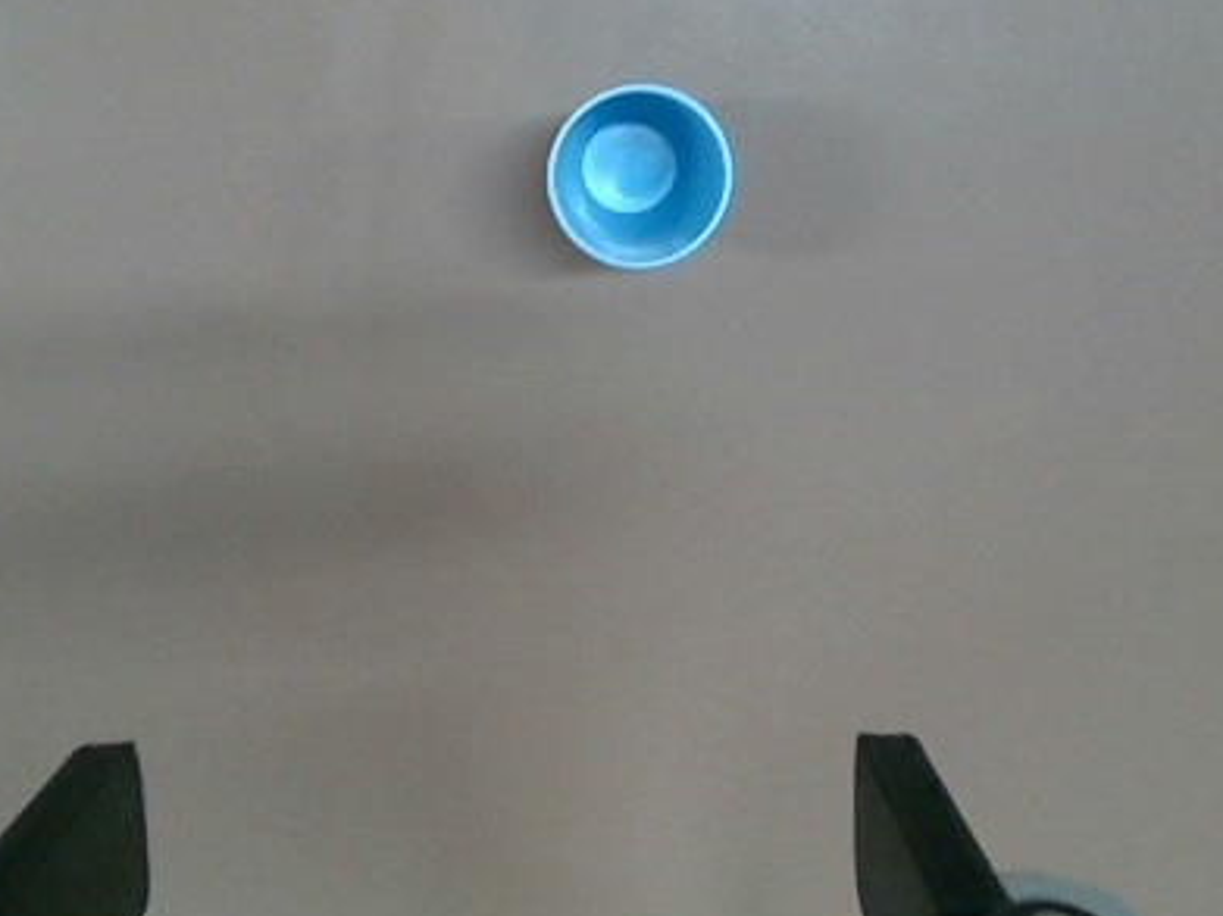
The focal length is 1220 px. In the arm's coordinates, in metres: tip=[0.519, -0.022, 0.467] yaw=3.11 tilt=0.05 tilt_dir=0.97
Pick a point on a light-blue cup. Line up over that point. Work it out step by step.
Light-blue cup: at (639, 173)
Spot straight below the gripper: (573, 291)
Gap right in the picture ≈ 0.033 m
Gap up in the picture ≈ 0.063 m
Picture right, in the arm's axes = (cos(yaw), sin(yaw)) = (cos(3.11), sin(3.11)) = (-1.000, 0.032)
Picture up, in the arm's axes = (-sin(yaw), cos(yaw)) = (-0.032, -1.000)
Move = gap right × picture right + gap up × picture up = 0.033 × (-1.000, 0.032) + 0.063 × (-0.032, -1.000) = (-0.035, -0.062) m
Target = tip + move = (0.519, -0.022) + (-0.035, -0.062) = (0.484, -0.084) m
Length of the move = √((-0.035)² + (-0.062)²) = 0.071 m
Already lined up (within 0.02 m)? 0.071 ≥ 0.02, so no
